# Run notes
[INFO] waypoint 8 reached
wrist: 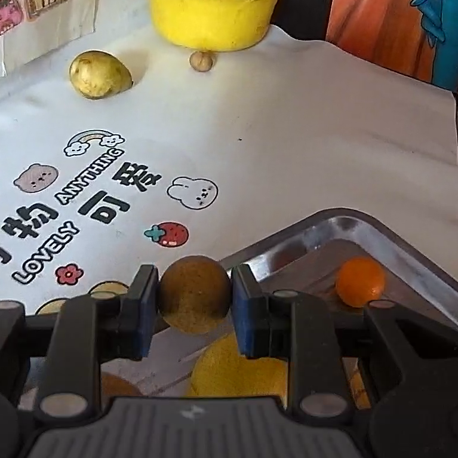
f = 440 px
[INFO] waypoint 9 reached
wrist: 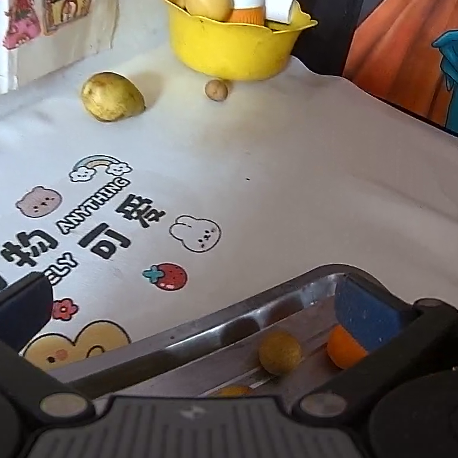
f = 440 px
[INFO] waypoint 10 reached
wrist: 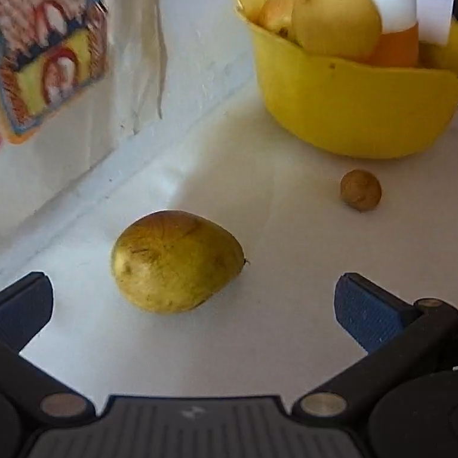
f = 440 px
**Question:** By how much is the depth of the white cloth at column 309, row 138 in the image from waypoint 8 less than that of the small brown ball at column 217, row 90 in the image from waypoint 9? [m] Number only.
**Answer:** 0.093

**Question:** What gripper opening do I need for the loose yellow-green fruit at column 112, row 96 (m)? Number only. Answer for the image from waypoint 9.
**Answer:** 0.062

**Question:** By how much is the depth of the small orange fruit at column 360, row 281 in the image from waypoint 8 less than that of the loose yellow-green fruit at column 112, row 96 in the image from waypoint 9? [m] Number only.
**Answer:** 0.182

